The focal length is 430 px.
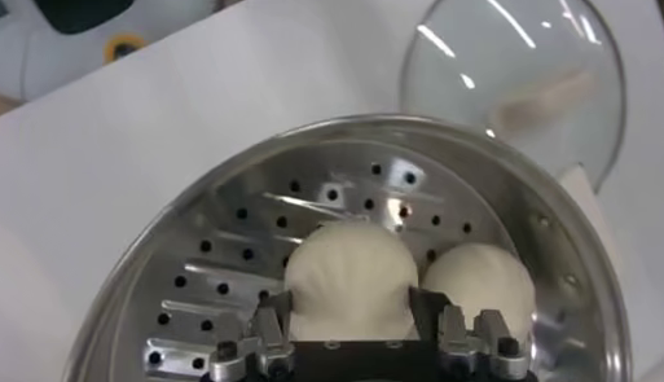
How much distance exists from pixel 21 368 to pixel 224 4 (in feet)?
2.523

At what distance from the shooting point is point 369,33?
0.426 m

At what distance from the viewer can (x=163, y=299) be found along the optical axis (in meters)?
0.239

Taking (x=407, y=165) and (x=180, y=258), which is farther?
(x=407, y=165)

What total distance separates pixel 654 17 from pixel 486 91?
25.6 centimetres

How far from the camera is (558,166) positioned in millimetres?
489

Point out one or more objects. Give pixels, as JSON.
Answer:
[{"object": "cream-white dough bun", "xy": [350, 275]}]

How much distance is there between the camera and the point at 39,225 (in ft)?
1.153

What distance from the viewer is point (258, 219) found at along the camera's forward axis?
0.251 m

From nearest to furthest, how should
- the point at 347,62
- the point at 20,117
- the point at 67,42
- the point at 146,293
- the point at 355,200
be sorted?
the point at 146,293 < the point at 355,200 < the point at 20,117 < the point at 347,62 < the point at 67,42

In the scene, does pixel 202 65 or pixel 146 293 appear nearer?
pixel 146 293

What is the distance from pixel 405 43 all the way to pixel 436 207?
22.5 centimetres

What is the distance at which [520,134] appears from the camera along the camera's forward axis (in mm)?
475

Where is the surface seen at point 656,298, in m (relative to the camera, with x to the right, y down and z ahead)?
(0.415, 0.137, 0.534)

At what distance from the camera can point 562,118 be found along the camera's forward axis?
489 mm

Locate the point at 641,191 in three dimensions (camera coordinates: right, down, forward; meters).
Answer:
(0.383, 0.000, 0.522)

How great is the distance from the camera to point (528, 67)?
47.5 cm

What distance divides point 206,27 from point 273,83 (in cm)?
7.6
